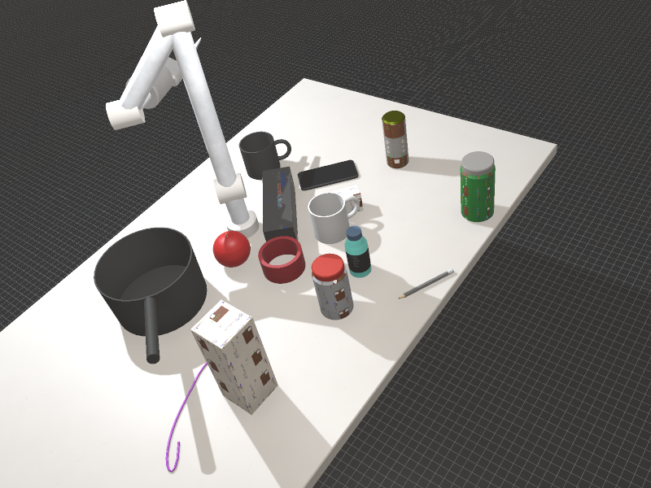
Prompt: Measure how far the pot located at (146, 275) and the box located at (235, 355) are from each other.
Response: Roughly 0.5 m

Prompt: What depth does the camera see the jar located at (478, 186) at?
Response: Roughly 1.3 m

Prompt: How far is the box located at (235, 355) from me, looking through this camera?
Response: Roughly 1.0 m

